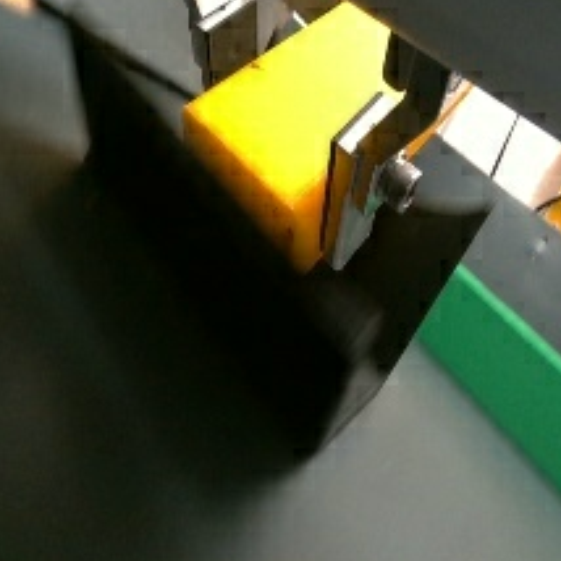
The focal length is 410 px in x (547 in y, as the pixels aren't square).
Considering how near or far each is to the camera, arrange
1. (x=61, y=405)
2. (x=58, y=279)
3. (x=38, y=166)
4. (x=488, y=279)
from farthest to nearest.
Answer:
(x=488, y=279)
(x=38, y=166)
(x=58, y=279)
(x=61, y=405)

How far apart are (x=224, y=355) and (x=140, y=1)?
0.326 metres

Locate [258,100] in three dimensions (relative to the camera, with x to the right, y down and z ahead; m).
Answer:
(-0.007, -0.041, 0.121)

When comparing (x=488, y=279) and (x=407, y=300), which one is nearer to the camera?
(x=407, y=300)

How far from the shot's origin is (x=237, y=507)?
8.5 centimetres

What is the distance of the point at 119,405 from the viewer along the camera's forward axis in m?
0.083

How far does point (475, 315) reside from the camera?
29.3cm

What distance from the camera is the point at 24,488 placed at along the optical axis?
0.199 ft

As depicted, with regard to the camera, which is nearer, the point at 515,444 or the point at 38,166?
the point at 38,166

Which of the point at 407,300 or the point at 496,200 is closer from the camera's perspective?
the point at 407,300

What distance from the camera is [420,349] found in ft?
0.969

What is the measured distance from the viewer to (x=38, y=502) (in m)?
0.061

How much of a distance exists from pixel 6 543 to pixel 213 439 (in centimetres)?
4.6

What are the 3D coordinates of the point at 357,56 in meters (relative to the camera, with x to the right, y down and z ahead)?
(0.027, -0.058, 0.140)

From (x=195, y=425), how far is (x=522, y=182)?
67.8 centimetres

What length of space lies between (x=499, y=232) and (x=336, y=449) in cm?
51.2

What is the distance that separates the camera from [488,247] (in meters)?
0.552

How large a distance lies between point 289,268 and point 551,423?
0.258m

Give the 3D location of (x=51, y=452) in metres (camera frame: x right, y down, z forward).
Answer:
(-0.038, 0.021, 0.067)

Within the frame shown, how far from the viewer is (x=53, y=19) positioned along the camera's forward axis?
10.95 inches

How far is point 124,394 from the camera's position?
8.6 centimetres

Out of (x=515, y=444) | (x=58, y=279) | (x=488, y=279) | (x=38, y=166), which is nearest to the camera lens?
(x=58, y=279)

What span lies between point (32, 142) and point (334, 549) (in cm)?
13.3
